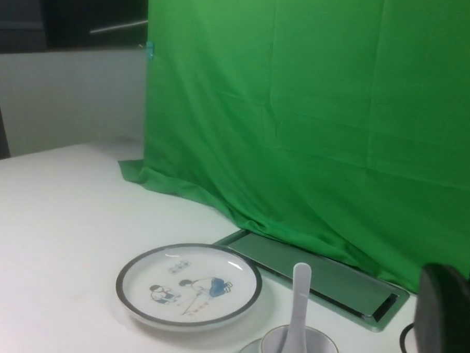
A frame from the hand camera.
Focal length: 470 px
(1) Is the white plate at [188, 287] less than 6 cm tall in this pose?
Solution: yep
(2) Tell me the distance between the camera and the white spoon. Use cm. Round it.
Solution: 47 cm
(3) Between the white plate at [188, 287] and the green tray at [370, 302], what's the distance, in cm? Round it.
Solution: 26 cm
